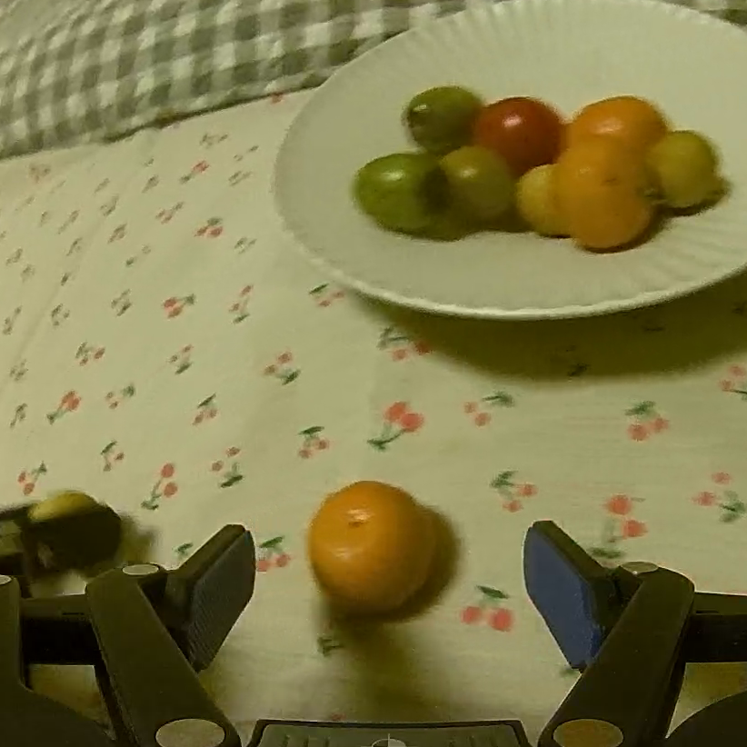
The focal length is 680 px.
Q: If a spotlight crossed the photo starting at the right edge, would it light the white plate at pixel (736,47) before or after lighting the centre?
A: before
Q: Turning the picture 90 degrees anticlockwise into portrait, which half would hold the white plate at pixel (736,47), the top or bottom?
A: top
